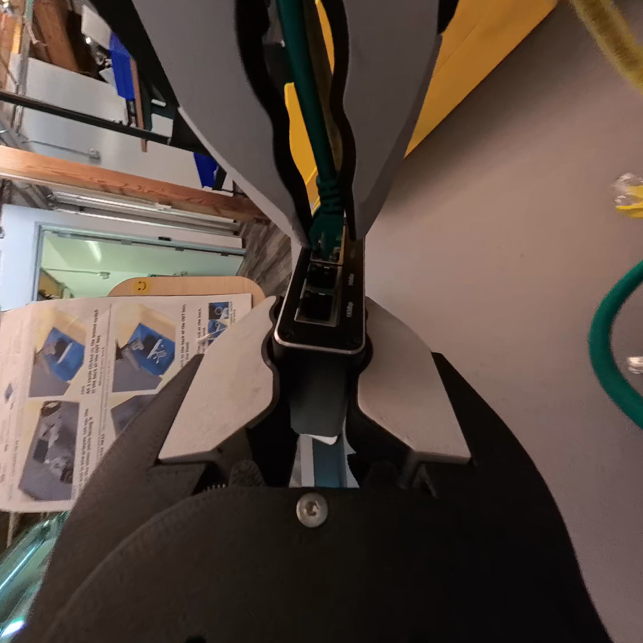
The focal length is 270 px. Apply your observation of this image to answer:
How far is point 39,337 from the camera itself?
390 millimetres

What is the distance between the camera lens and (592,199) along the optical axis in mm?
183

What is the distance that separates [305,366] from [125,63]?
8.279ft

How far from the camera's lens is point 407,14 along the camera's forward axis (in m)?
0.060

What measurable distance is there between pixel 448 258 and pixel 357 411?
0.257 metres

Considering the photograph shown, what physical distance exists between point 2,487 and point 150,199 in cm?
286.8

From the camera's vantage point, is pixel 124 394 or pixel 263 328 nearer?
pixel 263 328

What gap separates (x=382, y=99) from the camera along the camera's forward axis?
0.071 meters

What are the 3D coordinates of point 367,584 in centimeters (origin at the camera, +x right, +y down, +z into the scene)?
(0.7, 4.0, 4.1)

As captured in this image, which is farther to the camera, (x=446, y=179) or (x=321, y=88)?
(x=446, y=179)

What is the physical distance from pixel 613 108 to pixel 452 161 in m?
0.119

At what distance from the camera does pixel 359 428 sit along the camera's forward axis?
72 millimetres

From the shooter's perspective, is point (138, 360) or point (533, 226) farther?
point (138, 360)

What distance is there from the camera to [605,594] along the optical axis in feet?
0.568

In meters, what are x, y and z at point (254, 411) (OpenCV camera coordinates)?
(-0.018, 0.024, 0.072)

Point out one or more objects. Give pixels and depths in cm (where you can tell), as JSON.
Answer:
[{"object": "black switch", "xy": [318, 375], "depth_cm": 8.6}, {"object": "green ethernet cord", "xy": [306, 104]}, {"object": "yellow cord", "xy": [336, 146]}, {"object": "green plug", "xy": [327, 215], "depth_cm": 10.0}, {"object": "yellow box", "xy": [487, 52], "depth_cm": 22.5}]

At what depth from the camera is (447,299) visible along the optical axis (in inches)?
11.03

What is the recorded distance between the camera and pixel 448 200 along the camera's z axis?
28.2 centimetres
